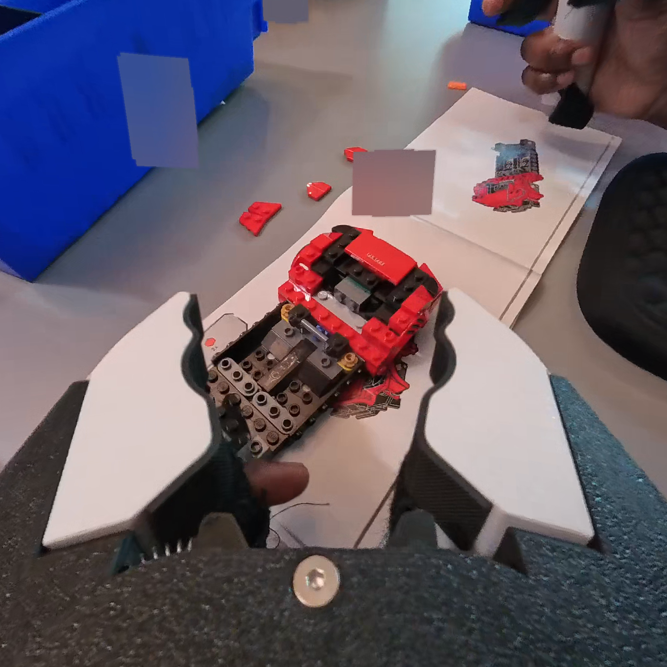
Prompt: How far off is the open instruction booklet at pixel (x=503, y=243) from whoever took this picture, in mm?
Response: Roughly 235 mm.

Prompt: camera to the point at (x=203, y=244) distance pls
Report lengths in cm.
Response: Close to 23 cm.

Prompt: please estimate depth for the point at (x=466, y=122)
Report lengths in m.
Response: It's about 0.31 m away.

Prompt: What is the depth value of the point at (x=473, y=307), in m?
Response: Maybe 0.11 m.

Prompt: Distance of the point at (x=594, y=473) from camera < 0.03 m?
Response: No

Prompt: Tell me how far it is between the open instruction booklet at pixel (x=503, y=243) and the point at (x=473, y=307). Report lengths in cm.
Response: Approximately 14 cm.

